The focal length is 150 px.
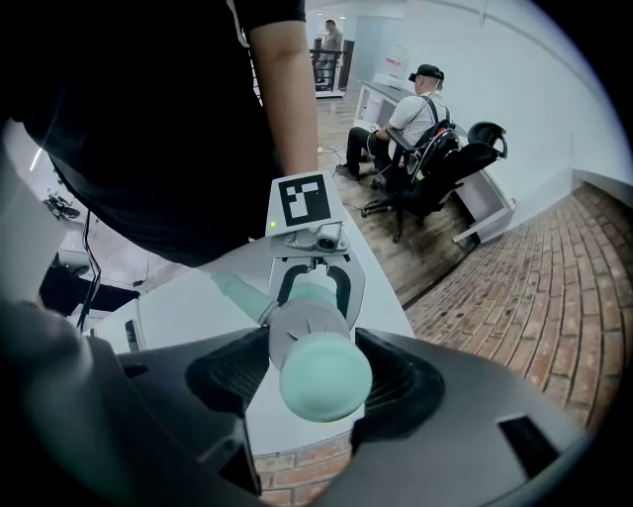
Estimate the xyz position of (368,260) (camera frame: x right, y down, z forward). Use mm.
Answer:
(160, 11, 405)

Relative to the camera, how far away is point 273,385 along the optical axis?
0.979 feet

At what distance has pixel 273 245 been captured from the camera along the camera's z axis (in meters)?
0.18

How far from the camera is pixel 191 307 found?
0.34 meters

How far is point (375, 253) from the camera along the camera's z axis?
3.925 ft

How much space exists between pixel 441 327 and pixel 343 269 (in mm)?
704

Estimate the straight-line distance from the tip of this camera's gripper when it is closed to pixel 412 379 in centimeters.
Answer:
8.1

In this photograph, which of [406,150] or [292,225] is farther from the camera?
[406,150]

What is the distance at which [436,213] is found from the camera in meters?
1.37

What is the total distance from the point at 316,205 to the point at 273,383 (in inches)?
16.13

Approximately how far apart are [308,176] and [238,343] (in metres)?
0.15

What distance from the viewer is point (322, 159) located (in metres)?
1.54

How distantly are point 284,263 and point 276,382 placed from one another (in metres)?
0.33

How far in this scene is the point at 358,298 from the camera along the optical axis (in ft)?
0.58

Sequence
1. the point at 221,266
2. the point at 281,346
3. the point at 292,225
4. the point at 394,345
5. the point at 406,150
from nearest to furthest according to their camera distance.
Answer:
the point at 394,345
the point at 281,346
the point at 292,225
the point at 221,266
the point at 406,150

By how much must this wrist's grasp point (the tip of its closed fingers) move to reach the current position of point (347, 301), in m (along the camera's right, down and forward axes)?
(0.052, 0.002, 0.072)

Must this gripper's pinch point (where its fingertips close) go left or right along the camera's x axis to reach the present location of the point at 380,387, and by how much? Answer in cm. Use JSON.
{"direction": "right", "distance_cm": 4.3}

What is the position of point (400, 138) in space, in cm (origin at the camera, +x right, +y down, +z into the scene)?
(52.6, -70.9, 67.3)

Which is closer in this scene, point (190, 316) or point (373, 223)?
point (190, 316)

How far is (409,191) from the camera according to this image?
88.9cm

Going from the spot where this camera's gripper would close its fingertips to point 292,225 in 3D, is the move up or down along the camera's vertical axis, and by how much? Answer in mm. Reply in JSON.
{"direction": "up", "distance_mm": 85}

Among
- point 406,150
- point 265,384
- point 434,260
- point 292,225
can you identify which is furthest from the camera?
point 434,260

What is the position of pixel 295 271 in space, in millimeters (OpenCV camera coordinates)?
(-22, 19, 193)

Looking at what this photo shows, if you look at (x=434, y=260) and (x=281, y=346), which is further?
(x=434, y=260)

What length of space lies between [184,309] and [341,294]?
1.438ft

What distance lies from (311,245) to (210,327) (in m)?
0.37

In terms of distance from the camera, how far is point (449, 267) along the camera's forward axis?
1.17m
